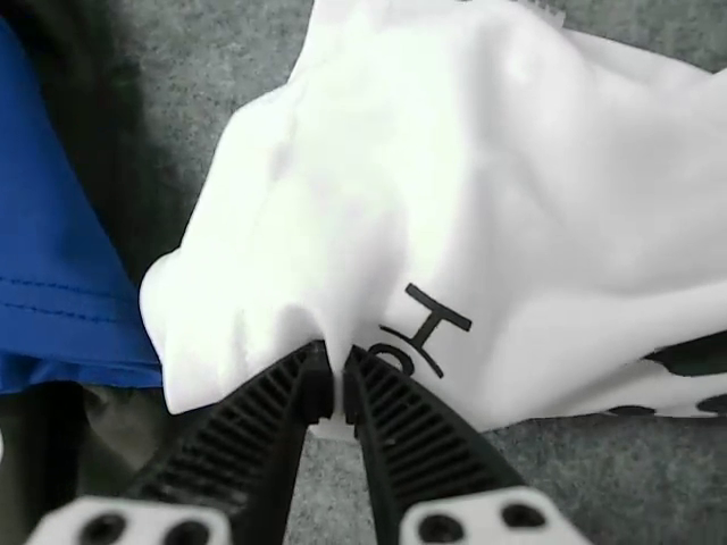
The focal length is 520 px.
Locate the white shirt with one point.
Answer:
[476,204]

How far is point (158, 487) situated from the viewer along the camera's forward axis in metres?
0.081

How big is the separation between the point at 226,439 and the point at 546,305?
0.076 meters

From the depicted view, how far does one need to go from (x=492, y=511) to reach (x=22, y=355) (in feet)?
0.389

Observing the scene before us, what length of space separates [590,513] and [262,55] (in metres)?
0.165

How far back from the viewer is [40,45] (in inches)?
6.01

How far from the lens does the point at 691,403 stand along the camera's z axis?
12.6cm

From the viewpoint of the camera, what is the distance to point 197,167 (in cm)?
16.7

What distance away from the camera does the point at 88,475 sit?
15.0cm

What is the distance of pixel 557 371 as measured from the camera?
120 millimetres

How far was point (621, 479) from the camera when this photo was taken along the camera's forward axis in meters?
0.141

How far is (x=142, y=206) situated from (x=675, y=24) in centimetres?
16.8

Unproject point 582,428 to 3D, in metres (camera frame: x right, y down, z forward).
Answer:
(0.064, 0.044, 0.143)

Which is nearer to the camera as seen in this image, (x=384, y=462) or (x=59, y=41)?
(x=384, y=462)

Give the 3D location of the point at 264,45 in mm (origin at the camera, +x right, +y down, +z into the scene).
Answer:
(-28, -70, 165)

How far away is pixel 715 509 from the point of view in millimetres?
135

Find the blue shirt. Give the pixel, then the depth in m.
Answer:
(50, 261), 0.124 m

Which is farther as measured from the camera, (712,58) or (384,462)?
(712,58)

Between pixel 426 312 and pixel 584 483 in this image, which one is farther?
pixel 584 483
